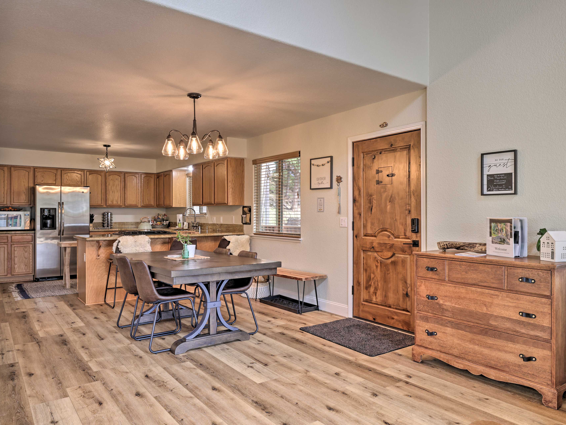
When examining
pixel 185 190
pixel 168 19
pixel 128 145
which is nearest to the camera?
pixel 168 19

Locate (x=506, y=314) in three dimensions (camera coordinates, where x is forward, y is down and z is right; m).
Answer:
(2.71, 0.68, 1.48)

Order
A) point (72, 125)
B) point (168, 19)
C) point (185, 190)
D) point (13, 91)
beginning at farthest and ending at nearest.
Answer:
point (185, 190)
point (72, 125)
point (13, 91)
point (168, 19)

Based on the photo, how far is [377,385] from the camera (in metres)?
2.84

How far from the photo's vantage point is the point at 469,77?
350 centimetres

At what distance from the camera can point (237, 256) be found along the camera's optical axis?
4328 mm

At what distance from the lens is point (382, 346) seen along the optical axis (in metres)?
3.64

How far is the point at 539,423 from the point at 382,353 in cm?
132

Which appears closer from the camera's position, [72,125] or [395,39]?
[395,39]

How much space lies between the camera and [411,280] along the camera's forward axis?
407cm

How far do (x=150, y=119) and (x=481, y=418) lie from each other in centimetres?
462

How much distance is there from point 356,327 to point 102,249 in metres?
3.53

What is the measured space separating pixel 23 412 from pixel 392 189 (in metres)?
3.54

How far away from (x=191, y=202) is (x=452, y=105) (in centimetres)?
594

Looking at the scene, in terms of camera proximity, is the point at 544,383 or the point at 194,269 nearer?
the point at 544,383

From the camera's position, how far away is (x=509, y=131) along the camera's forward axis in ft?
10.6

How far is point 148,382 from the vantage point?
9.49 ft

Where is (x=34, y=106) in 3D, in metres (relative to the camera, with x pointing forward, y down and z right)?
(4.48, -1.17, -2.73)

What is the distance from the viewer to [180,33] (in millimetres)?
2718

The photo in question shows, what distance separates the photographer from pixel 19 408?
2511 millimetres

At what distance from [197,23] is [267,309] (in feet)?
11.5

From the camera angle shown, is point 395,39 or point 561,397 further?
point 395,39

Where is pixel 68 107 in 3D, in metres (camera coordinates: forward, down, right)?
(4.54, -1.17, -2.38)
